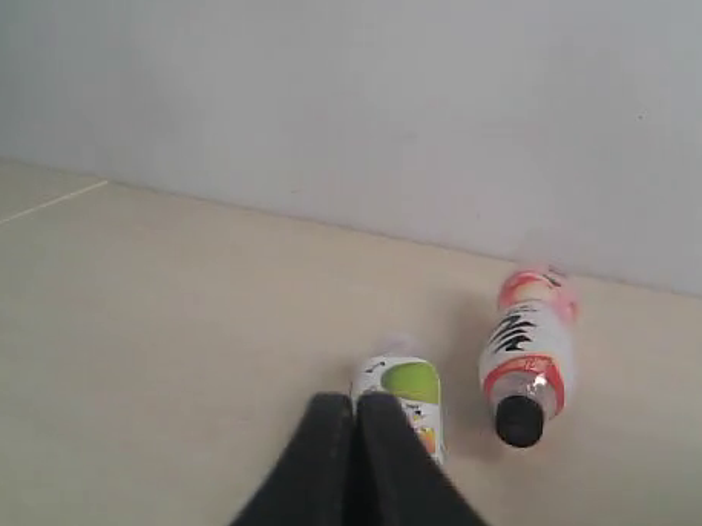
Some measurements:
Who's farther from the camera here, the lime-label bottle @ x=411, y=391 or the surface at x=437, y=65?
the surface at x=437, y=65
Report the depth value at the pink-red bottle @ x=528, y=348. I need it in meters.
about 0.522 meters
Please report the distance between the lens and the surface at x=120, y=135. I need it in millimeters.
about 1051 millimeters
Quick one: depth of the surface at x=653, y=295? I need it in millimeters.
about 716 millimeters
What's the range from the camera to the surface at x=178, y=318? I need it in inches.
about 28.4 inches
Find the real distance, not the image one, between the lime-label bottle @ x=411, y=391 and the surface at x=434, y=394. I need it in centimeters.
about 1.7 centimeters
